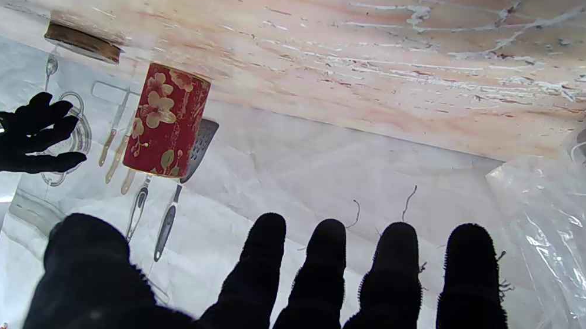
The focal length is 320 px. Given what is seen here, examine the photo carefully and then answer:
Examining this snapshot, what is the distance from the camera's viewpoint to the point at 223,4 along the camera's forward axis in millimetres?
198

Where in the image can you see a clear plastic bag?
[582, 226]

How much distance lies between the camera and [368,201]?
0.587 metres

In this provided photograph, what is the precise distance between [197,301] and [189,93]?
0.462 meters

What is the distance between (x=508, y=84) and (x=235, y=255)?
59.9cm

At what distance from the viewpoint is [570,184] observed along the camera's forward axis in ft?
0.619

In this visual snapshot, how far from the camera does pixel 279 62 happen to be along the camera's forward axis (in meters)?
0.298

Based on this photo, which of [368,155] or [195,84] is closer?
[195,84]

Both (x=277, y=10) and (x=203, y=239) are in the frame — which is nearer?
(x=277, y=10)

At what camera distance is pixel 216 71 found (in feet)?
1.398

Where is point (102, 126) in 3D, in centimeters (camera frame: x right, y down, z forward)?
(-59.8, -11.9, 101.3)

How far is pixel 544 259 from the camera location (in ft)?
0.635

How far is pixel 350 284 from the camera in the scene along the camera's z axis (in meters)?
0.570

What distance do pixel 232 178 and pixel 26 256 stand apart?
2.695ft

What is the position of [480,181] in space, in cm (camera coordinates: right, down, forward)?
(30.6, 2.7, 51.7)

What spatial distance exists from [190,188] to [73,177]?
1.695ft

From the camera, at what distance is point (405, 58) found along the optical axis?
7.92 inches

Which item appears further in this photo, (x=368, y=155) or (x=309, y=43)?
(x=368, y=155)
